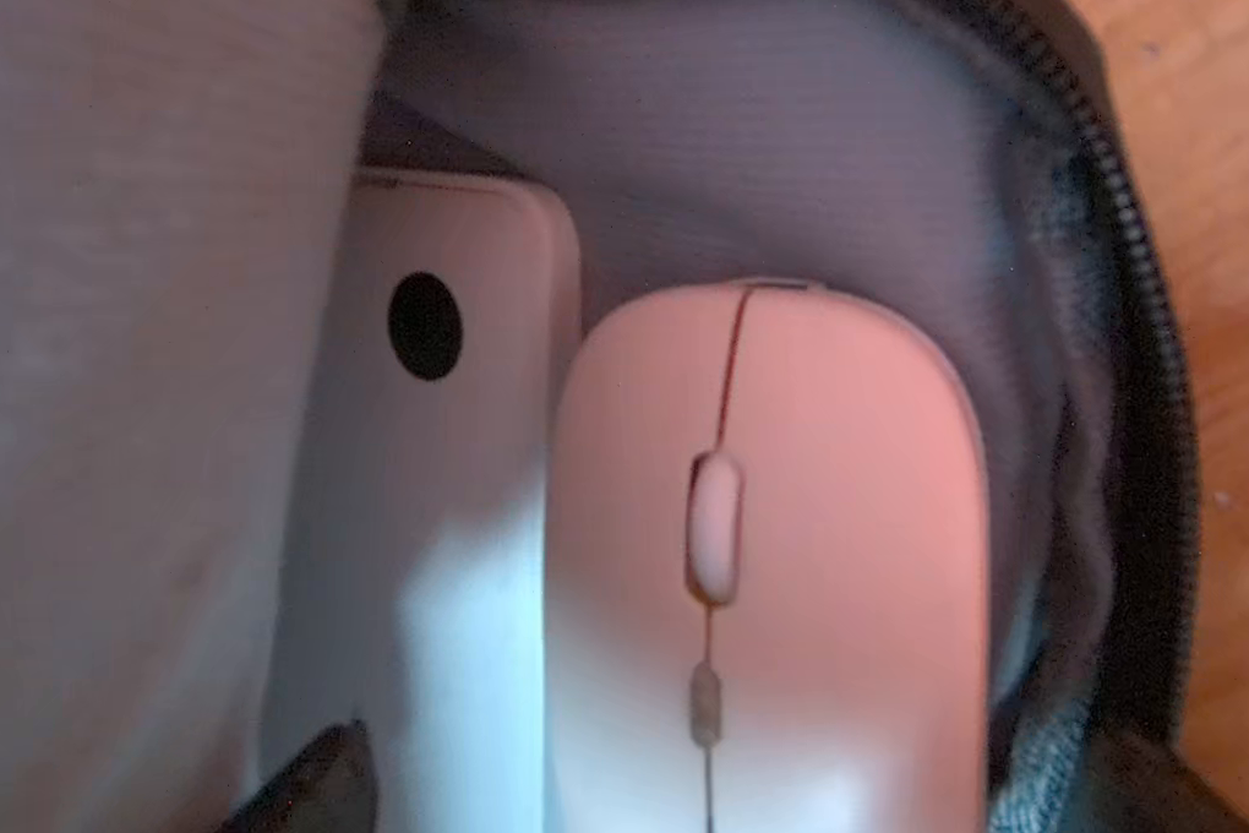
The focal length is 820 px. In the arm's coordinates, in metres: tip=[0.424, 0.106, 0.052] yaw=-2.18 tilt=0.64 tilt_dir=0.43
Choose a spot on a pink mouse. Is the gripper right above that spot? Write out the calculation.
Pink mouse: at (764, 550)
Spot straight below the gripper: (790, 729)
Offset right in the image ≈ -0.006 m
Offset up in the image ≈ 0.019 m
Image right, in the arm's axes = (cos(yaw), sin(yaw)) = (cos(-2.18), sin(-2.18)) = (-0.572, -0.820)
Image up, in the arm's axes = (-sin(yaw), cos(yaw)) = (0.820, -0.572)
Move = offset right × image right + offset up × image up = -0.006 × (-0.572, -0.820) + 0.019 × (0.820, -0.572) = (0.019, -0.006) m
New position = tip + move = (0.424, 0.106) + (0.019, -0.006) = (0.443, 0.100) m
Distance to move = √(0.019² + (-0.006)²) = 0.01992 m
Lined up (within 0.02 m)? 0.01992 < 0.02, so yes
